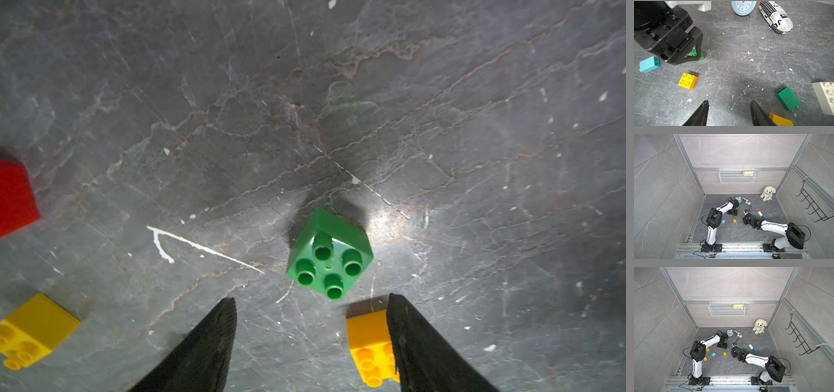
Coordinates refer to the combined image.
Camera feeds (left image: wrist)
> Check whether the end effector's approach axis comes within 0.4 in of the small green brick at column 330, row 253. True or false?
False.
